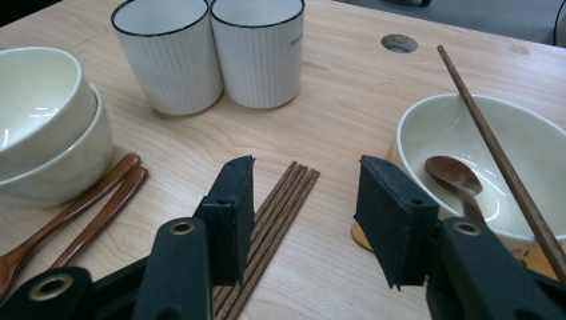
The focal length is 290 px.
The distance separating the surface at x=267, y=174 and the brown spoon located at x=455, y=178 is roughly 15 cm.
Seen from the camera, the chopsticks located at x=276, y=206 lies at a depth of 24 cm.
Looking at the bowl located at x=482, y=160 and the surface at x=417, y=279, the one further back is the bowl located at x=482, y=160.
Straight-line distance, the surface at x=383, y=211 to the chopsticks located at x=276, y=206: 16 cm.
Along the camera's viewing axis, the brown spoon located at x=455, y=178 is 22 cm out.
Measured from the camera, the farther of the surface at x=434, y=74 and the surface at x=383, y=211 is the surface at x=434, y=74.
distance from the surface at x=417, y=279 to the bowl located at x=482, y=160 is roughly 21 cm
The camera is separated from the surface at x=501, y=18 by 159 cm.
